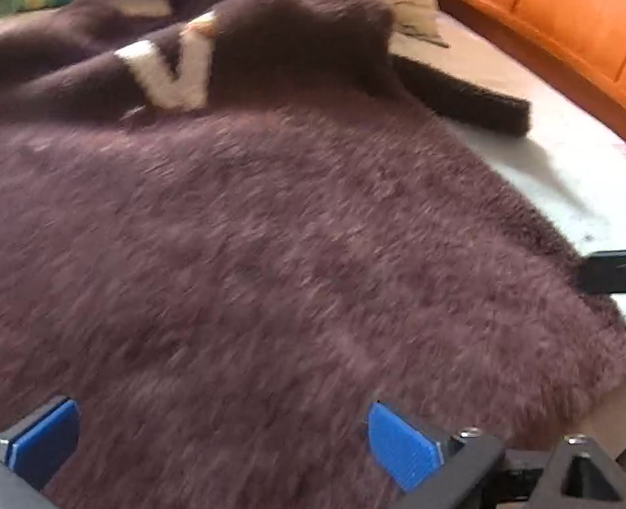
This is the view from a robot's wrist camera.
Seen from the camera, the spot at pixel x=256, y=134 lies at a depth of 12.1 inches.
The spot at pixel x=152, y=128 sits 11.5 inches from the camera.
Between the spot at pixel x=62, y=296 and the spot at pixel x=235, y=163, the one that lies farther from the camera is the spot at pixel x=235, y=163.
The camera is separated from the spot at pixel x=599, y=82 by 28.5 inches.
Looking through the camera, the spot at pixel x=207, y=325 is about 7.6 inches away.
The distance between the lens and the spot at pixel x=151, y=12 is 19.8 inches.
The Euclidean distance from the spot at pixel x=207, y=325 to the spot at pixel x=235, y=163 measures 4.6 inches.
